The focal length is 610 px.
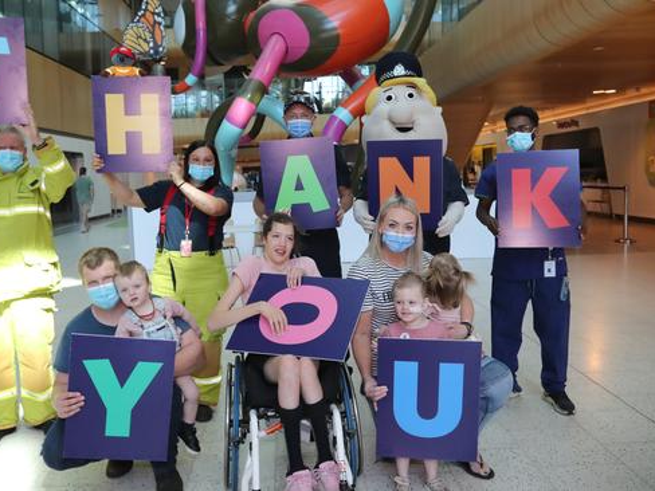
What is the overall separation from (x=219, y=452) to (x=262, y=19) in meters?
4.86

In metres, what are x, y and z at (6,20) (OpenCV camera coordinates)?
(-1.23, -0.86, 2.25)

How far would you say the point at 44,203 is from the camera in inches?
104

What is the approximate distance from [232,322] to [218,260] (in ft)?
2.47

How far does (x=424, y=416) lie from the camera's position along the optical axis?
2.03 metres

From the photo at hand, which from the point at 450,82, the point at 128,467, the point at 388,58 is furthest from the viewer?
the point at 450,82

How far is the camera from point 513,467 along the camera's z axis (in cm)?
239

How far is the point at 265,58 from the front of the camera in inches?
237

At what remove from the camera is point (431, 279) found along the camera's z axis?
7.61ft

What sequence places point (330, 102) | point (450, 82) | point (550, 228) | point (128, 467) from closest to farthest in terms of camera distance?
point (128, 467), point (550, 228), point (450, 82), point (330, 102)

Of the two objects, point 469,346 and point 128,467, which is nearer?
point 469,346

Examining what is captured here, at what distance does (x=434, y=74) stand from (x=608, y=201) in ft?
16.5

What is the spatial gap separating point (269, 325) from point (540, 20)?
17.2ft

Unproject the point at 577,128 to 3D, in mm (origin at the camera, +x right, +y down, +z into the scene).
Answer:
(5499, -2590, 13798)

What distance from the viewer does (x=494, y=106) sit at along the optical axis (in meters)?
13.1

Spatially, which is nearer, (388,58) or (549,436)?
(549,436)

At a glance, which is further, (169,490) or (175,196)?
(175,196)

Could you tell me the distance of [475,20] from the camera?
26.9 ft

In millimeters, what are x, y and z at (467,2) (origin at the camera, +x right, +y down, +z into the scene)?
(2131, -3721, 9446)

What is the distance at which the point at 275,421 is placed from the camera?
2394mm

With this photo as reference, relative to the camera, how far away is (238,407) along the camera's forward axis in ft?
6.53

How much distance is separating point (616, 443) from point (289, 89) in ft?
49.2

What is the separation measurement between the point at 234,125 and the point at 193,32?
6.00ft
